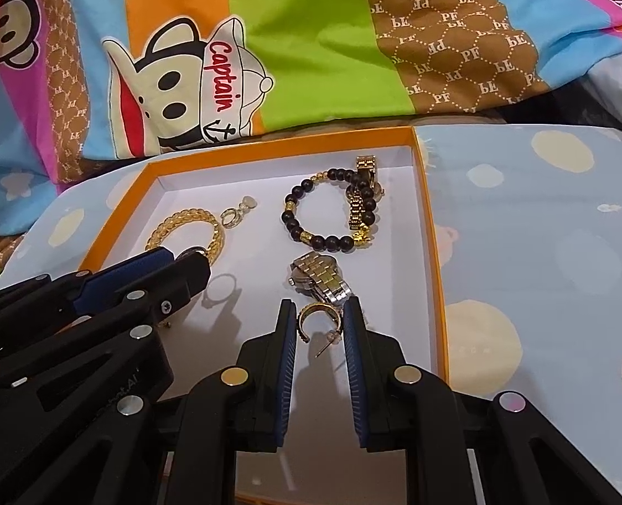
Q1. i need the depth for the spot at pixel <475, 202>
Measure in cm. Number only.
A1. 18.6

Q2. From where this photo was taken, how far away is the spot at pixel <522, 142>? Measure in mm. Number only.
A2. 209

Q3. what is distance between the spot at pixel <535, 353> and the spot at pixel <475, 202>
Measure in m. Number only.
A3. 0.099

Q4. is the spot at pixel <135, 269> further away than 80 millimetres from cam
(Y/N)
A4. Y.

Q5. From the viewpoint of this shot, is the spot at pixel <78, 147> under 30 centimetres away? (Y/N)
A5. N.

